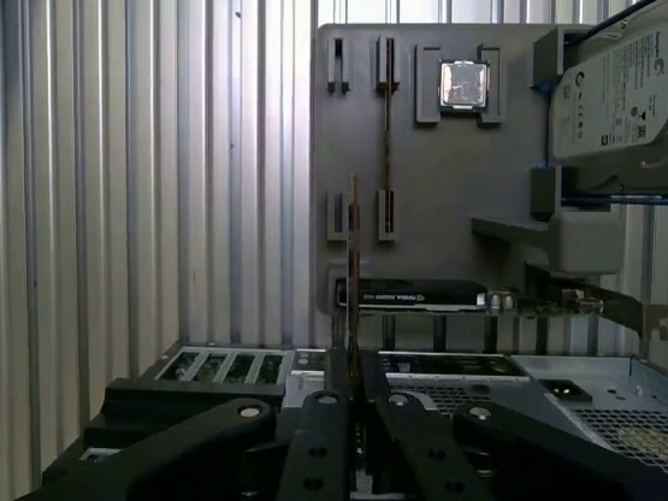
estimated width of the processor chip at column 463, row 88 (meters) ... 0.034
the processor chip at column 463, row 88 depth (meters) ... 0.336
